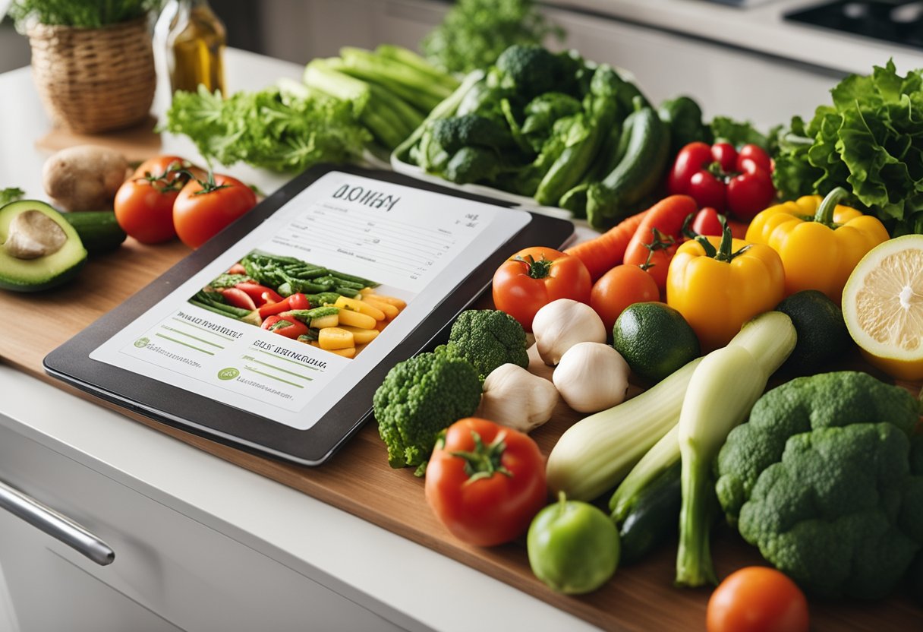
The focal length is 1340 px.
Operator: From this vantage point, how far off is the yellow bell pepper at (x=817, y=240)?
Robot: 826 millimetres
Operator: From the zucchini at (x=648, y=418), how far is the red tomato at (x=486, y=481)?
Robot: 114 millimetres
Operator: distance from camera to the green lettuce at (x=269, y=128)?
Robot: 1066 millimetres
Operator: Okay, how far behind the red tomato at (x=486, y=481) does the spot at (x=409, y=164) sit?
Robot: 388 millimetres
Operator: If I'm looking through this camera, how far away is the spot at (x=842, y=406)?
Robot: 680 millimetres
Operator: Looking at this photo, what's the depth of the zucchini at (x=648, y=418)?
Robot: 738 millimetres
